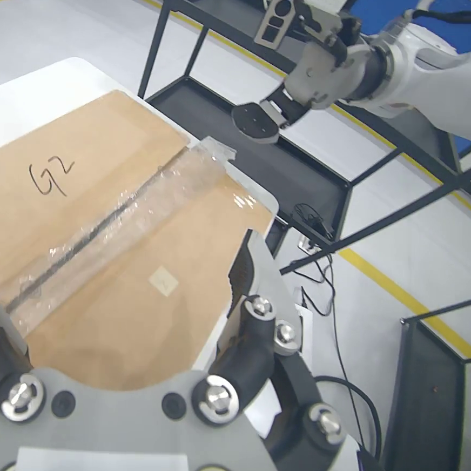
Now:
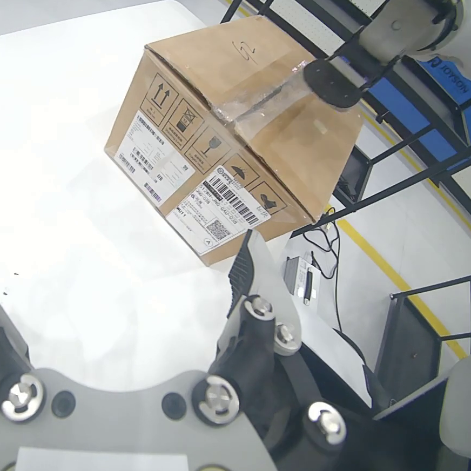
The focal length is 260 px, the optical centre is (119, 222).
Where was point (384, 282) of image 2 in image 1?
[392, 306]
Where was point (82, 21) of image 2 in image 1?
out of view
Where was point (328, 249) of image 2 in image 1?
[322, 279]
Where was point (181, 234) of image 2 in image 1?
hidden
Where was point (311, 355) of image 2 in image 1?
hidden
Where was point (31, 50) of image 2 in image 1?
out of view
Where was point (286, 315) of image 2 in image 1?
on the gripper
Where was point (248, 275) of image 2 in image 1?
on the gripper
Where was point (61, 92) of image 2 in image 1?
out of view
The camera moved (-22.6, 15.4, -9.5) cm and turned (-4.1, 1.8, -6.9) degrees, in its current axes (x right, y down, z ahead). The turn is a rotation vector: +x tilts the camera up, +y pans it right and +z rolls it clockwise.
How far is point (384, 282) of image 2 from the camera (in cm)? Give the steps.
Same point in image 1: (392, 306)
Lens distortion: too large to triangulate
Estimated depth ≈ 138.2 cm
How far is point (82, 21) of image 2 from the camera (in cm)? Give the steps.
Same point in image 1: out of view, so can't triangulate
Estimated depth ≈ 51.4 cm
